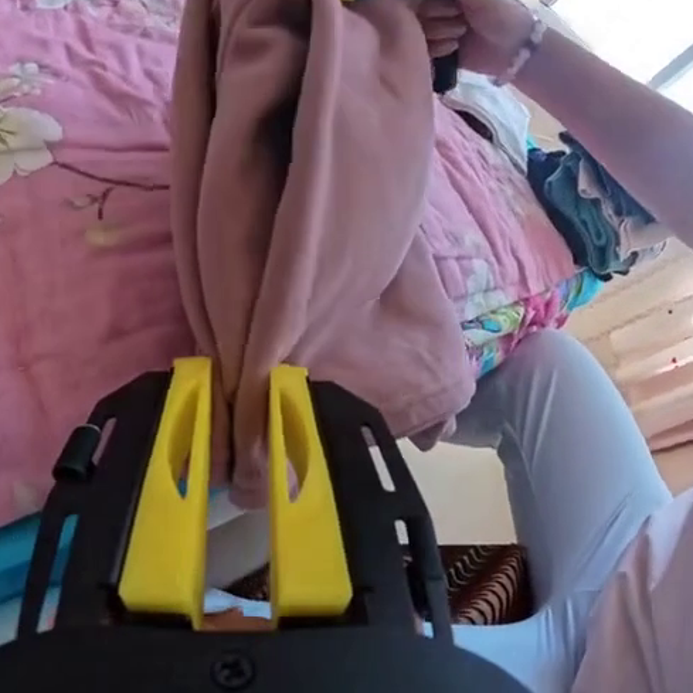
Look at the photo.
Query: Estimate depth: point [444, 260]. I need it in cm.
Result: 38.9 cm
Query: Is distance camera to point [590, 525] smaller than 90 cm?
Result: Yes
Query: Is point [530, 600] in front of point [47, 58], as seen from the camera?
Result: No
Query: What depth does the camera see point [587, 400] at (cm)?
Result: 46.4 cm
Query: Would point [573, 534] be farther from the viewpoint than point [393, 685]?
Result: Yes
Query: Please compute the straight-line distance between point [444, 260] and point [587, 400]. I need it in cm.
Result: 26.5 cm
